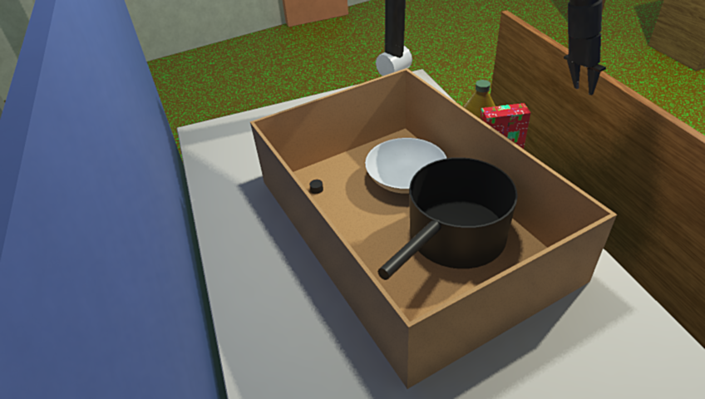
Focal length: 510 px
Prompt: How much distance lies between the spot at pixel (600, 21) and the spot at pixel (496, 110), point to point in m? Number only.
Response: 0.246

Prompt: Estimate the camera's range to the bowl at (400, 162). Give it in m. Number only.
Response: 1.210

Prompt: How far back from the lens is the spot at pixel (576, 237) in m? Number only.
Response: 0.792

